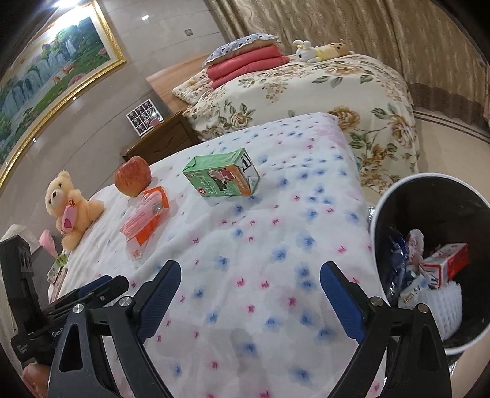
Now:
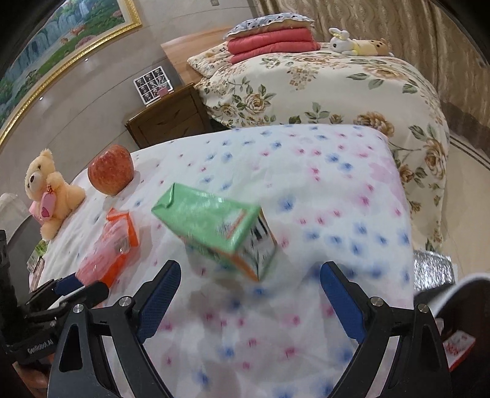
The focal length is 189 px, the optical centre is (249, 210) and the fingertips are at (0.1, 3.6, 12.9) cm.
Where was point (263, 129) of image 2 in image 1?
[245, 129]
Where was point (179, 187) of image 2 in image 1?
[198, 158]
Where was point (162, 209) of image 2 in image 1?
[190, 168]
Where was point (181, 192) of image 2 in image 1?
[200, 159]
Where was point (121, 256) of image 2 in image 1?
[155, 216]
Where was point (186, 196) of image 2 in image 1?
[204, 159]
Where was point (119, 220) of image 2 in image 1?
[154, 192]
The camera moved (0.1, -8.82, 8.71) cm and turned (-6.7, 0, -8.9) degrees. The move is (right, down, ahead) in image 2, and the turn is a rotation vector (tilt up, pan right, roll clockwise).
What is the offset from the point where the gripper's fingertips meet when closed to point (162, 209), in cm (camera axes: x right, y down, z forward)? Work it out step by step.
Same point in image 1: (190, 168)
Lens distortion: small
Corrected for the turn = (190, 168) rotated by (6.7, 0, 8.9) degrees = (197, 135)
Disparity in y = 135 - 209 = -74 px
Pixels from centre = 135 - 210 = -75 px
Depth = (focal length * move down - pixels from centre * move ahead) / disparity = (189 * (-8.82) - (-75) * 8.71) / (-74) = (-1666.98 - (-653.25)) / (-74) = -1013.73 / (-74) = 13.7 cm
Right of the camera ~ -6.8 cm
Down from the camera ~ 0.0 cm
Offset = (right, down, depth) - fingertips = (-6.8, 0.0, 13.7) - (0.1, 3.6, 12.9) = (-6.9, -3.6, 0.8) cm
Is that point where the fingertips would close? no
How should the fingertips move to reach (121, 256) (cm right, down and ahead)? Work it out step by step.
Same point in image 1: (155, 216)
Lens distortion: too large to triangulate
Depth ~ 15.7 cm
Right of the camera ~ -13.1 cm
Down from the camera ~ 4.8 cm
Offset = (right, down, depth) - fingertips = (-13.1, 4.8, 15.7) - (0.1, 3.6, 12.9) = (-13.2, 1.2, 2.8) cm
Is that point where the fingertips would close? no
